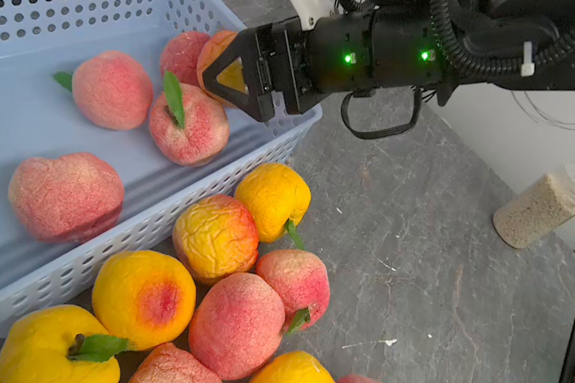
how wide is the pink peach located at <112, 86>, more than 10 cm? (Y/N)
N

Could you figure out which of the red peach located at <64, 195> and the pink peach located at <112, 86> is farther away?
pink peach

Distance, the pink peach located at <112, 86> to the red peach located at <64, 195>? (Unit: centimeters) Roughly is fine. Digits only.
12

